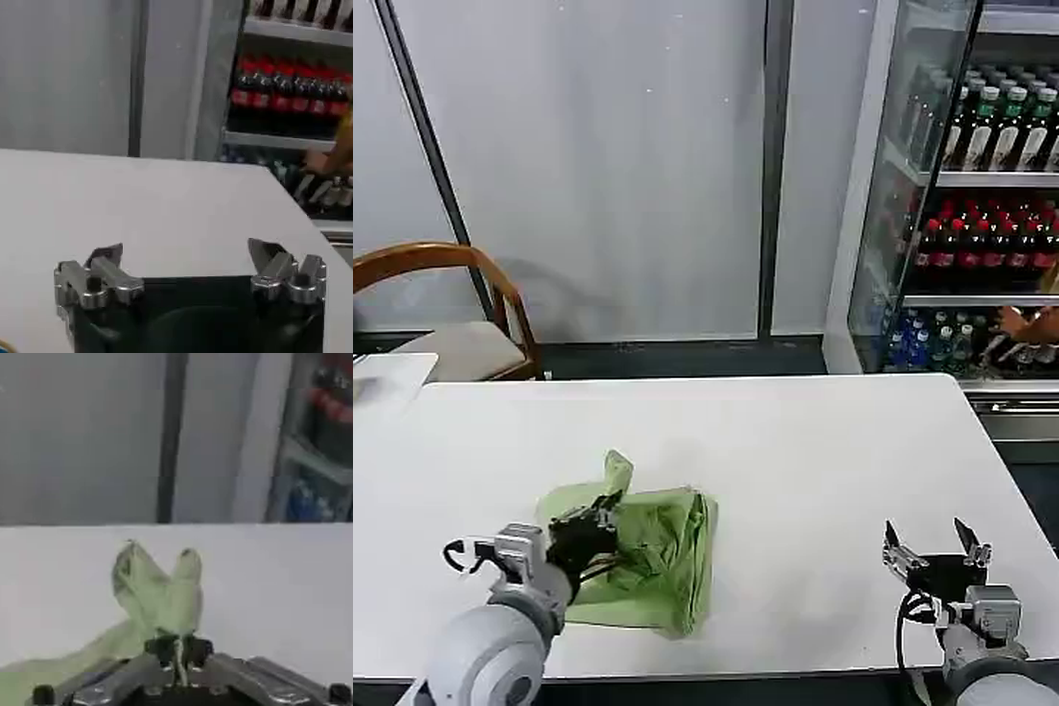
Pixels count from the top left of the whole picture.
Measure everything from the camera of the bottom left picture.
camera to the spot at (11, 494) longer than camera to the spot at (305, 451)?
yes
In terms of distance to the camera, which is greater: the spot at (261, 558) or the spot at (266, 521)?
It's the spot at (266, 521).
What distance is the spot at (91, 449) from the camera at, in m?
About 1.62 m.
